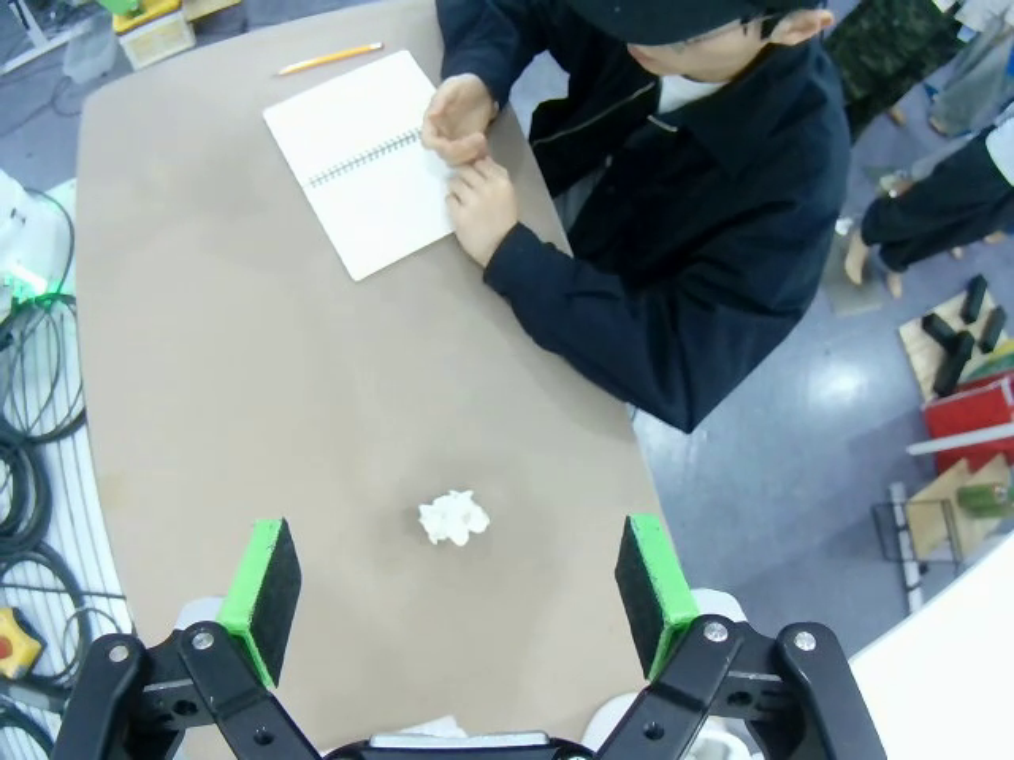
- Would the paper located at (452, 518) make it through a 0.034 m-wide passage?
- no
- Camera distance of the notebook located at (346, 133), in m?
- 0.64 m
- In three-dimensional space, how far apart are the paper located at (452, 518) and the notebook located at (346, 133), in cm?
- 47 cm
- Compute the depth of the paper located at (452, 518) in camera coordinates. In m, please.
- 0.56 m
